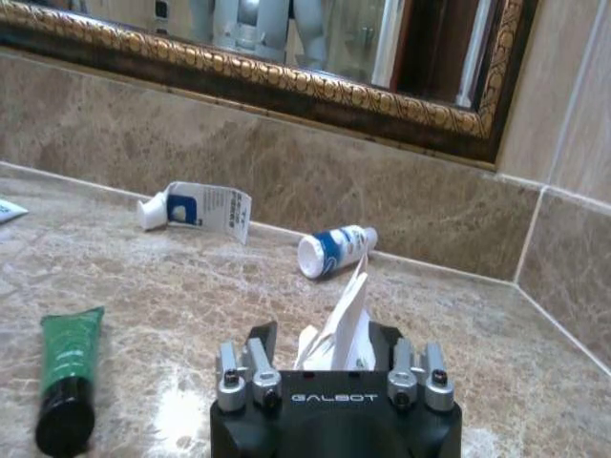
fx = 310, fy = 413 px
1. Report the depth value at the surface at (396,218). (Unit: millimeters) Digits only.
475
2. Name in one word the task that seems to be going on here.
Cleaning
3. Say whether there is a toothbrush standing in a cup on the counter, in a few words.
No, there isn't.
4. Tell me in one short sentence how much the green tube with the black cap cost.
The photo can't tell me the price of the green tube.
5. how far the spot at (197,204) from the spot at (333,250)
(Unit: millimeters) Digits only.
187
